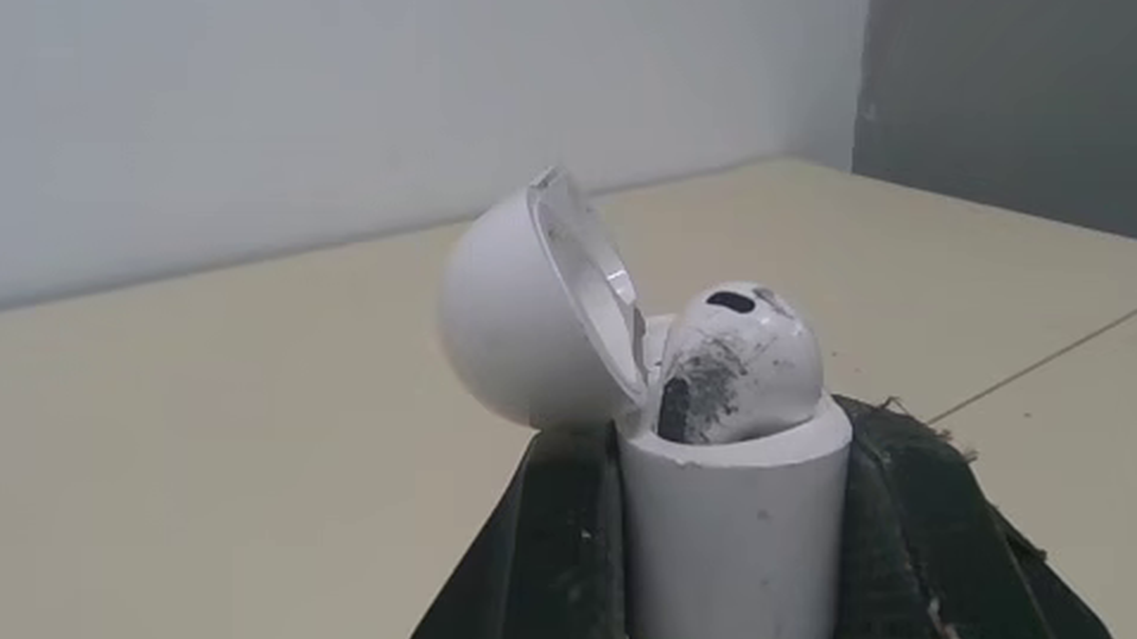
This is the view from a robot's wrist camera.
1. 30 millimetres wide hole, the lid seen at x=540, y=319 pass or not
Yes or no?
Yes.
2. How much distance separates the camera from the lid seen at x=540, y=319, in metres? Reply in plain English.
The camera sees the lid seen at x=540, y=319 at a depth of 0.077 metres.
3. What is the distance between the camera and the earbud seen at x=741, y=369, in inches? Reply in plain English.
The earbud seen at x=741, y=369 has a depth from the camera of 3.1 inches.
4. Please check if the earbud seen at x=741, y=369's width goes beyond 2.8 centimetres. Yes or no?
No.
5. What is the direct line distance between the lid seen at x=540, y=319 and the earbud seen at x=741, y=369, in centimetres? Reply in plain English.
The segment joining the lid seen at x=540, y=319 and the earbud seen at x=741, y=369 has a length of 1.7 centimetres.
